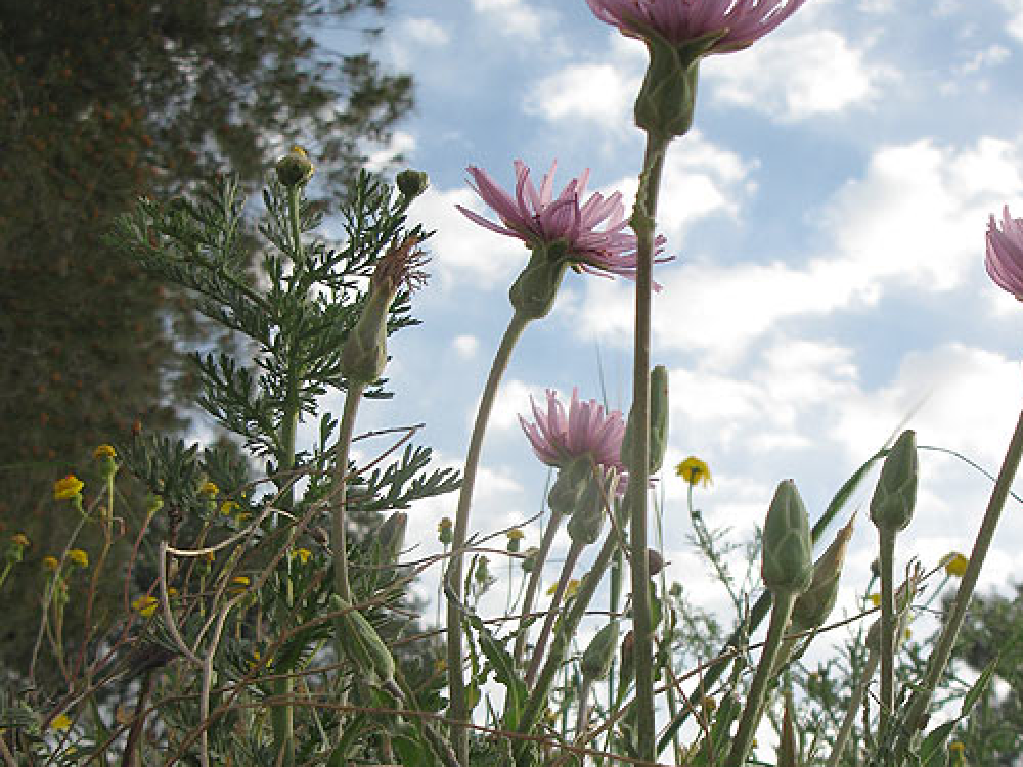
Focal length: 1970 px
The z-distance from the camera to the green stem at pixel (641, 491) is 40.4 centimeters.
Measured from the camera, the pink flower head at pixel (688, 5) is 39.4 centimeters away.
Seen from the camera, the flower bud at pixel (786, 543) lies at a depth of 40.7 centimeters.
